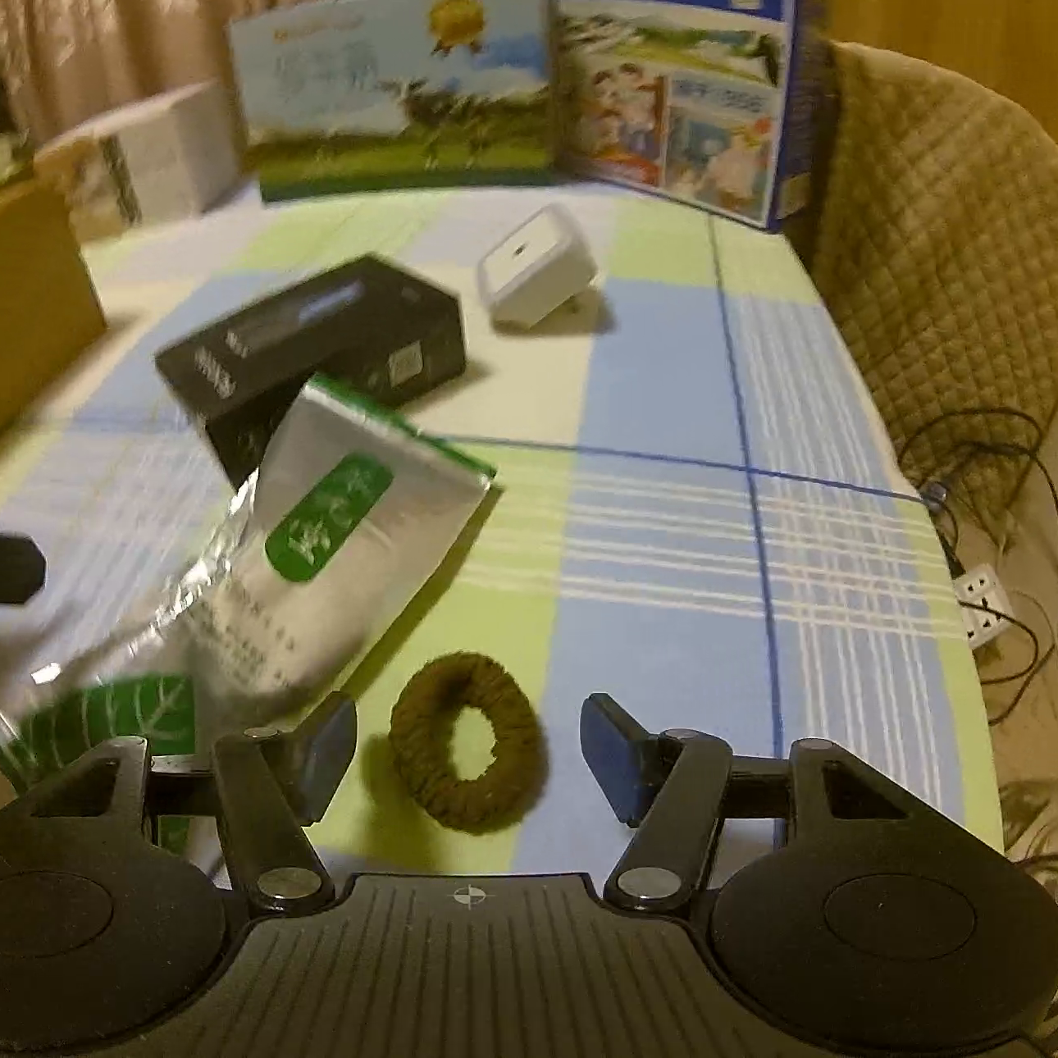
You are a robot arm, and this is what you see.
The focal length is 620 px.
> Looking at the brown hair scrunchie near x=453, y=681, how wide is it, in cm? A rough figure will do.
4 cm
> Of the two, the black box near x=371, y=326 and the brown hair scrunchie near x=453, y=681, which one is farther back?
the black box
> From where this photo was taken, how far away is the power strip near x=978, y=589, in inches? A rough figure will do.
18 in
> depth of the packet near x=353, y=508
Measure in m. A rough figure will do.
0.20 m
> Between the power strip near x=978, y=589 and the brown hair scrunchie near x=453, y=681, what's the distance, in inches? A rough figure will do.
23 in
